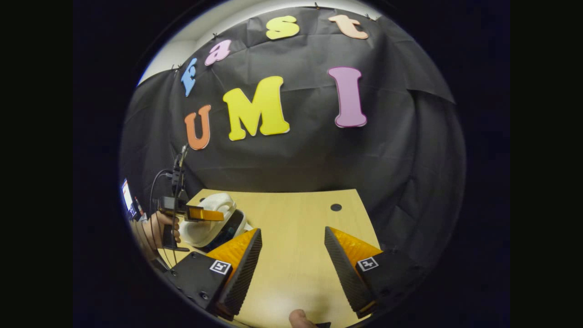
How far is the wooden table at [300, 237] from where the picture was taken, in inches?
22.4
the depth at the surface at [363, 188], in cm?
79.3
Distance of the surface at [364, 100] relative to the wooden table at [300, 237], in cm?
76.5
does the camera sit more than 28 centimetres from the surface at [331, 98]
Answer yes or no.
Yes
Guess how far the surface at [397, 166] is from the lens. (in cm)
69.2
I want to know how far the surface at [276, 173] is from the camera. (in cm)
83.8
